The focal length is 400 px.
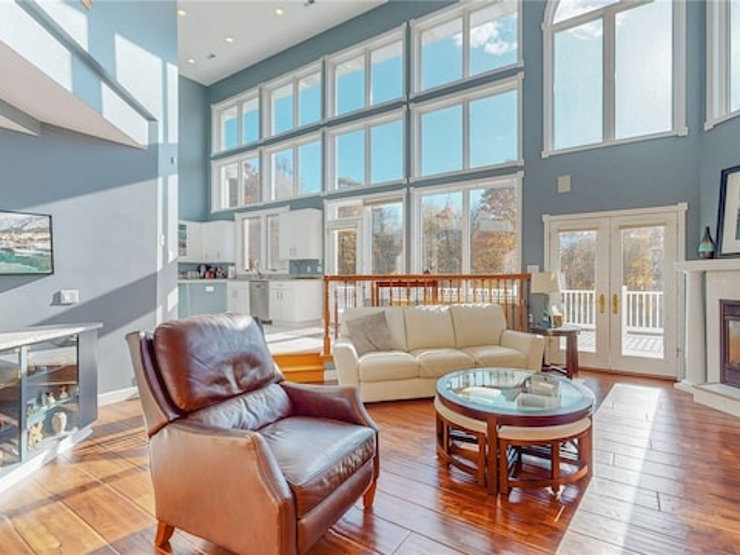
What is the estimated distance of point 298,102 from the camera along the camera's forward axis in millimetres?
8465

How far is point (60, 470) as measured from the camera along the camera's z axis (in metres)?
2.85

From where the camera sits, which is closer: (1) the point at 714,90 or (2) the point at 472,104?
(1) the point at 714,90

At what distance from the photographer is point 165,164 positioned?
458cm

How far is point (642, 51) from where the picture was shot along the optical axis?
450cm

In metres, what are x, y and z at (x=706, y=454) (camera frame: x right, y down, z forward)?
(2.34, 1.23, 2.49)

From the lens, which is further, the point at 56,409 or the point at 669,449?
the point at 56,409

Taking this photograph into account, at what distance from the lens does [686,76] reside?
4152mm

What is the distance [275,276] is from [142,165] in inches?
176

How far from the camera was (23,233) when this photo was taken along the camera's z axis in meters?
3.64

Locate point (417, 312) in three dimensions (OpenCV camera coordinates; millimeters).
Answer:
(554, 388, 4391)

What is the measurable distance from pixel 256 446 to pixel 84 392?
2.60 m

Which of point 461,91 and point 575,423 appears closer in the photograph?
point 575,423

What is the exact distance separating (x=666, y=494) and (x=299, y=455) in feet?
6.72

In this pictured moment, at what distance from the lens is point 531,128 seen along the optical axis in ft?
17.4

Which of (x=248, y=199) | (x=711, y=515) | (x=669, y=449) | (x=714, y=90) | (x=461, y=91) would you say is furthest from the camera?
(x=248, y=199)

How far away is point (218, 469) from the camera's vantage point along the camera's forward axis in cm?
168

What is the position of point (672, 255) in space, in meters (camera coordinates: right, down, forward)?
(3.59, -0.26, 4.28)

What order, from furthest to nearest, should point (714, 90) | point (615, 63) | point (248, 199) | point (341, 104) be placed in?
1. point (248, 199)
2. point (341, 104)
3. point (615, 63)
4. point (714, 90)

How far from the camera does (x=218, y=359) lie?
2.18m

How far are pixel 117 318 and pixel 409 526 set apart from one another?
11.5 ft

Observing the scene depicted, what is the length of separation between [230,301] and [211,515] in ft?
24.3

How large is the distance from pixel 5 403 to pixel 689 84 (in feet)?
22.4
